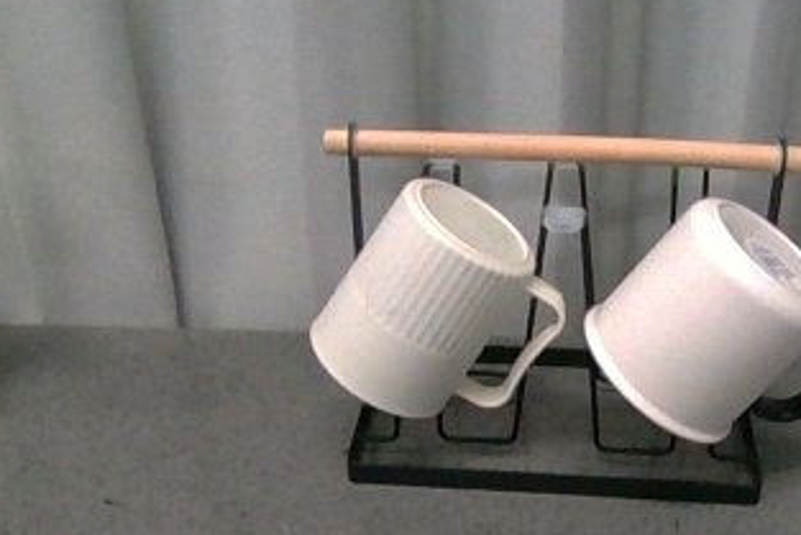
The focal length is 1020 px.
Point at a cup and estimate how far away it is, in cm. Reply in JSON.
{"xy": [438, 277], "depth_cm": 48.0}
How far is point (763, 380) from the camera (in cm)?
48.4
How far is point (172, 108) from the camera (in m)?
0.641
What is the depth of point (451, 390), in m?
0.526
